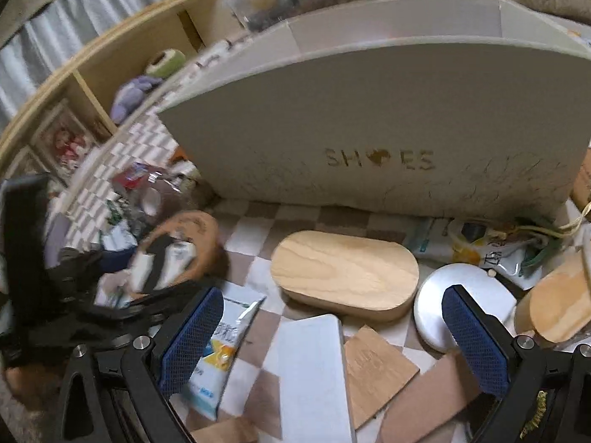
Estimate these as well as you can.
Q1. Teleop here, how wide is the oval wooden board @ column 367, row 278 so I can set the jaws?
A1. 4.6 cm.

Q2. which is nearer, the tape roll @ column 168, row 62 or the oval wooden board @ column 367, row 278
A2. The oval wooden board.

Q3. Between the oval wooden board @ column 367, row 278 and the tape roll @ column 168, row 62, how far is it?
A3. 98.6 cm.

